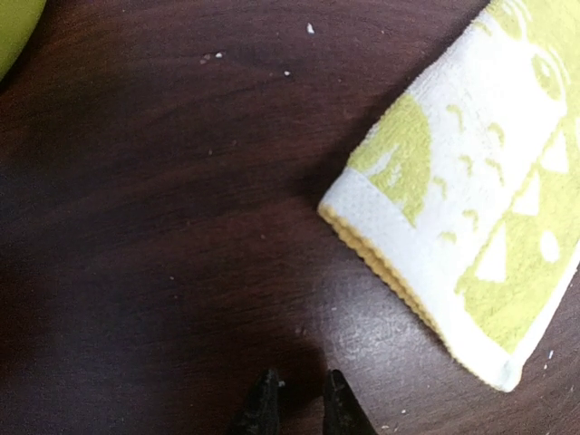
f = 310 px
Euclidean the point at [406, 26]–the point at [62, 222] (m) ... 0.15
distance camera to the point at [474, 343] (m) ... 0.10
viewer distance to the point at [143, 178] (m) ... 0.09
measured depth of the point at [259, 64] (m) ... 0.09
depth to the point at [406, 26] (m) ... 0.10
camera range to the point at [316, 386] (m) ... 0.10
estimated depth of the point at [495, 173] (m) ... 0.10
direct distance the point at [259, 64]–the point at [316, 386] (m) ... 0.11
